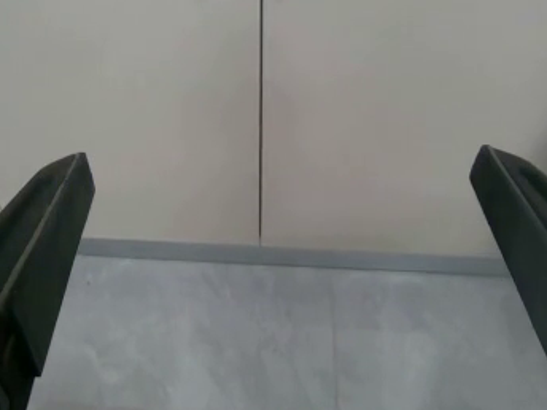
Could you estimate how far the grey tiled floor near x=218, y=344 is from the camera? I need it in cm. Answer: The depth is 81.1 centimetres.
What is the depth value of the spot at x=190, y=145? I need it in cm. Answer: Estimated at 67.6 centimetres.
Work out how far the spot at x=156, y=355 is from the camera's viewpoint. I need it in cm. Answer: I'd say 79.5 centimetres.
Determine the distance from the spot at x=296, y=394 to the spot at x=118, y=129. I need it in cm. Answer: 45.5 centimetres
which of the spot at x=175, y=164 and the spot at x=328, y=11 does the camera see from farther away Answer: Probably the spot at x=175, y=164.
